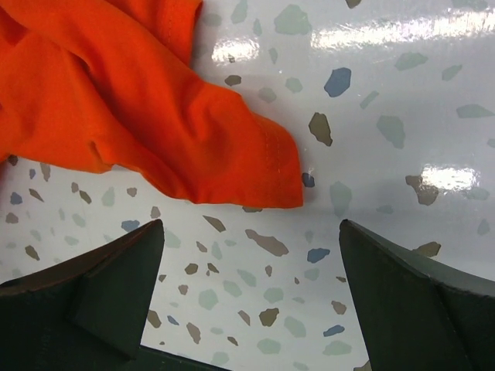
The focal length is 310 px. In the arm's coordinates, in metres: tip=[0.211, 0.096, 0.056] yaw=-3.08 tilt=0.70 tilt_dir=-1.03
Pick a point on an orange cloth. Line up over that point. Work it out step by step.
Orange cloth: at (100, 90)
Spot straight below the gripper: (273, 205)
Offset right in the picture ≈ -0.095 m
Offset up in the picture ≈ 0.066 m
Picture right, in the arm's axes = (cos(yaw), sin(yaw)) = (cos(-3.08), sin(-3.08)) = (-0.998, -0.062)
Picture up, in the arm's axes = (-sin(yaw), cos(yaw)) = (0.062, -0.998)
Move = offset right · picture right + offset up · picture up = -0.095 · (-0.998, -0.062) + 0.066 · (0.062, -0.998) = (0.099, -0.060) m
Goal = tip + move = (0.211, 0.096) + (0.099, -0.060) = (0.310, 0.036) m
Length of the move = √(0.099² + (-0.060)²) = 0.116 m
Lined up already (within 0.02 m)? 0.116 ≥ 0.02, so no
